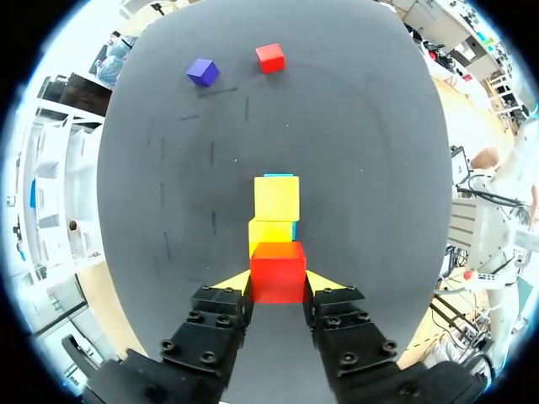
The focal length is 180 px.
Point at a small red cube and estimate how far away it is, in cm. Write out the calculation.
Pixel: (278, 270)
Endpoints: (251, 272), (306, 272)
Size in the image = 306 − 251 = 55 px
Real size ≈ 3.1 cm
Distance from the camera = focal length × real size / size in the image = 180 × 3.1 / 55 = 10.1 cm
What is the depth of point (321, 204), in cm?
20.6
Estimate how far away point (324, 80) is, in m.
0.192
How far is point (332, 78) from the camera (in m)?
0.192
